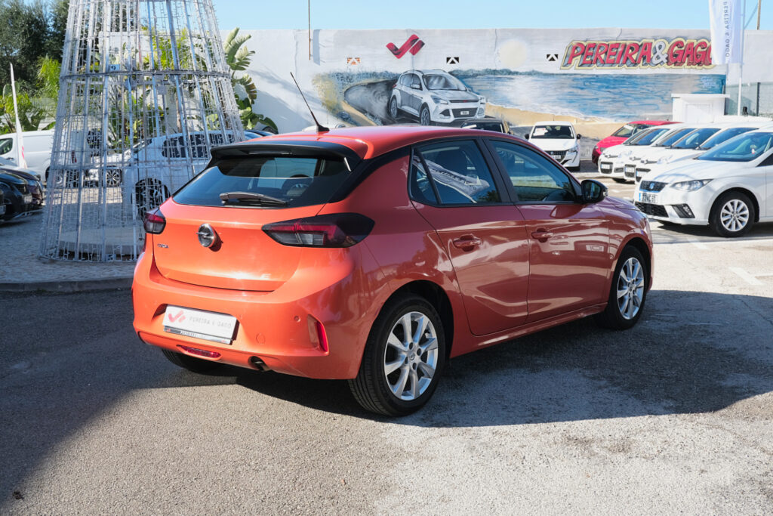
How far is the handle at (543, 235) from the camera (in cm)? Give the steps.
Edge pixels: (532, 232), (550, 238)
Actual size: about 11.3 cm
Apparent size = sqrt((550 - 532)^2 + (238 - 232)^2) = 19 px
Focal length: about 900 px
Depth = focal length * actual size / apparent size = 900 * 11.3 / 19 = 535.3 cm
